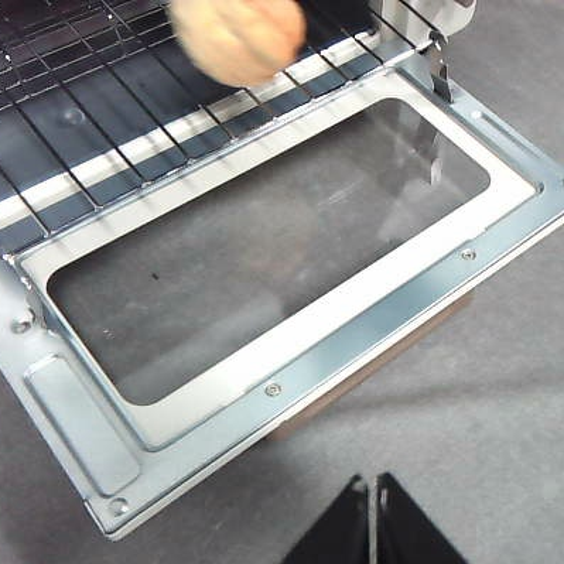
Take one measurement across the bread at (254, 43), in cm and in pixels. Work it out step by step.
True size ≈ 6.1 cm
Edges: (181, 43), (303, 43)
Size in pixels = 303 − 181 = 122 px
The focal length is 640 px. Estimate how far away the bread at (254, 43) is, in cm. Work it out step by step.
Distance = focal length × true size / size in pixels = 640 × 6.1 / 122 = 32.0 cm
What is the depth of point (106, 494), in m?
0.252
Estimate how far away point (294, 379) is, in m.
0.282
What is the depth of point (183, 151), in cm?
33.9
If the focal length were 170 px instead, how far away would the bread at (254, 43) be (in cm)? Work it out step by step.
Distance = focal length × true size / size in pixels = 170 × 6.1 / 122 = 8.5 cm
